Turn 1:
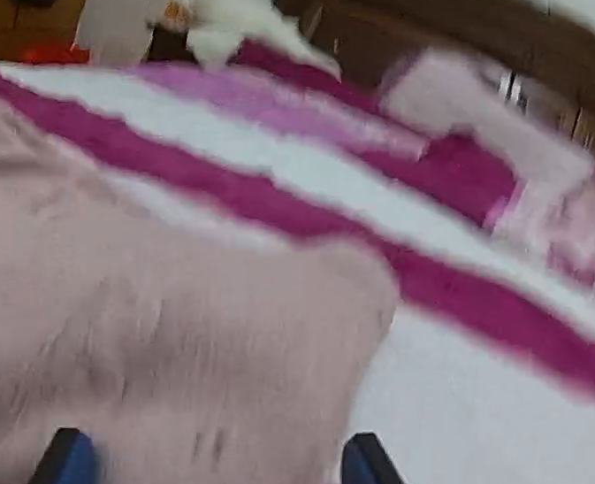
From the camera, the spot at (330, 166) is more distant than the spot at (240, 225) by 0.32 metres.
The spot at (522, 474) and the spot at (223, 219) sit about 0.27 metres from each other.
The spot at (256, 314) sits 0.16 metres from the camera.
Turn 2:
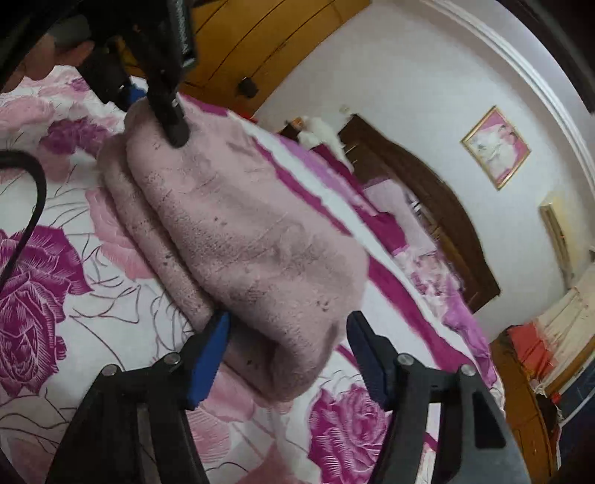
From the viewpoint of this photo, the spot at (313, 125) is 1.68 metres away.
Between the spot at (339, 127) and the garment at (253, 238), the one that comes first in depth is the garment at (253, 238).
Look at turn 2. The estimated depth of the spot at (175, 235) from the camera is 0.12 metres.
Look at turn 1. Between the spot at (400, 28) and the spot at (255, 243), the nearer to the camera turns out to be the spot at (255, 243).
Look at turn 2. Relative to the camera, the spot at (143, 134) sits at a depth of 0.11 metres.
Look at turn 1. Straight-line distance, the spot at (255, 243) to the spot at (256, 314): 0.22 metres.
